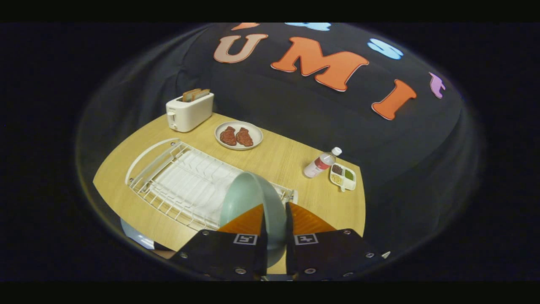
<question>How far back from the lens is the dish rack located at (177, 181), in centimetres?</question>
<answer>34.2 cm</answer>
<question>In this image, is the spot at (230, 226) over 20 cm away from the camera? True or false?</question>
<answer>false</answer>
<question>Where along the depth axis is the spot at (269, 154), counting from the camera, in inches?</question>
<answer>21.4 in</answer>
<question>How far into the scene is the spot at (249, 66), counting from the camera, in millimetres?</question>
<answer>443 mm</answer>
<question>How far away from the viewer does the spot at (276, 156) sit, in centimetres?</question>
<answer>54.9 cm</answer>
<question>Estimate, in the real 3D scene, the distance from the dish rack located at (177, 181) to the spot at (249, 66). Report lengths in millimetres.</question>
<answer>556 mm</answer>
